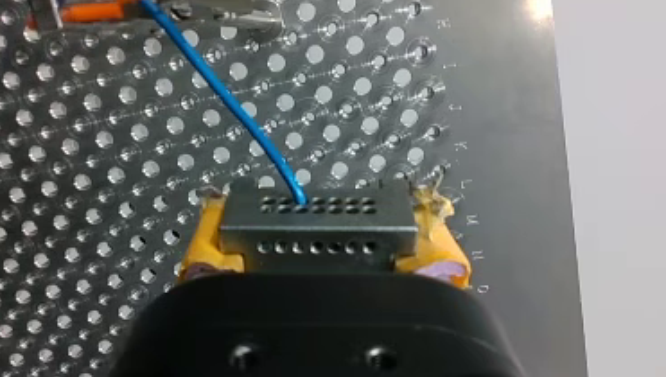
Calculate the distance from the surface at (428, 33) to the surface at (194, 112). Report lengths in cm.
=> 12.4
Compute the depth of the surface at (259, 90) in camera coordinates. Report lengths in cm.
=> 27.2
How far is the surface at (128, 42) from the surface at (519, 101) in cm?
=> 19.7
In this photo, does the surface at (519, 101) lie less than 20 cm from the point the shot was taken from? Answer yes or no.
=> No
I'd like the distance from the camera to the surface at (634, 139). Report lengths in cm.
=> 27.8
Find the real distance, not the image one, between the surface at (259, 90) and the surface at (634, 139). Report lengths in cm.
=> 19.2
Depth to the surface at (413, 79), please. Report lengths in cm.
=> 26.5
